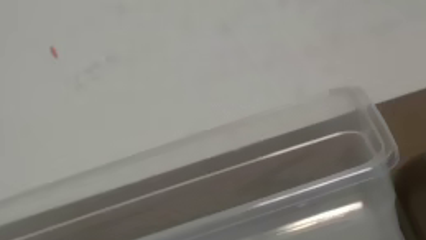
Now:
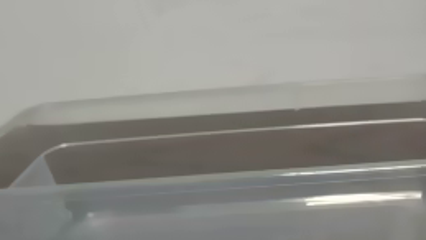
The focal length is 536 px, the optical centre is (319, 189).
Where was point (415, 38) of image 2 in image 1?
[330, 54]
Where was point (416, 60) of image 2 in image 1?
[338, 73]
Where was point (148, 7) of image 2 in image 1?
[67, 88]
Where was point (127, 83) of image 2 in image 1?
[66, 165]
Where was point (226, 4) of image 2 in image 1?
[141, 66]
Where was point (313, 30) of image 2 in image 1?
[231, 70]
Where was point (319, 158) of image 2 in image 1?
[256, 194]
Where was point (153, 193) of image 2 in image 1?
out of view
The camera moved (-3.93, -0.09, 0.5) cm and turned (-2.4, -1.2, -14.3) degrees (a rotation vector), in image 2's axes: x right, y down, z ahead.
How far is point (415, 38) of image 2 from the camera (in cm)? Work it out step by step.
Same point in image 1: (330, 54)
Lens distortion: small
With the camera's turn undone = (330, 54) rotated by (2.4, 1.2, 14.3) degrees = (378, 38)
Disparity in x = 378 − 415 = -37 px
Pixels from centre = 378 − 319 = 59 px
Depth = (focal length × move right − pixels from centre × move ahead) ÷ disparity = (536 × (-3.93) − 59 × 0.5) ÷ (-37) = (-2106.48 − 29.5) ÷ (-37) = -2135.98 ÷ (-37) = 57.7 cm
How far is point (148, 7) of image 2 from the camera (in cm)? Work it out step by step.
Same point in image 1: (67, 88)
Lens distortion: small
With the camera's turn undone = (67, 88) rotated by (2.4, 1.2, 14.3) degrees = (113, 8)
Disparity in x = 113 − 148 = -35 px
Pixels from centre = 113 − 319 = -206 px
Depth = (focal length × move right − pixels from centre × move ahead) ÷ disparity = (536 × (-3.93) − (-206) × 0.5) ÷ (-35) = (-2106.48 − (-103)) ÷ (-35) = -2003.48 ÷ (-35) = 57.2 cm
